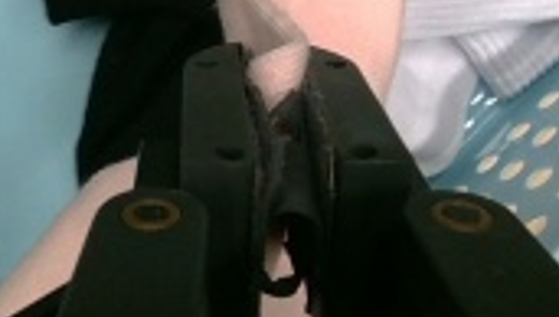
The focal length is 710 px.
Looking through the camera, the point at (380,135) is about 3 in away.
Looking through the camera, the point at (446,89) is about 10 in away.
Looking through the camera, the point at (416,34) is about 9 in away.
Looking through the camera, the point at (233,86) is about 4 in away.
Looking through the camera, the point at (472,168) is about 10 in away.
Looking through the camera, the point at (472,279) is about 3 in away.
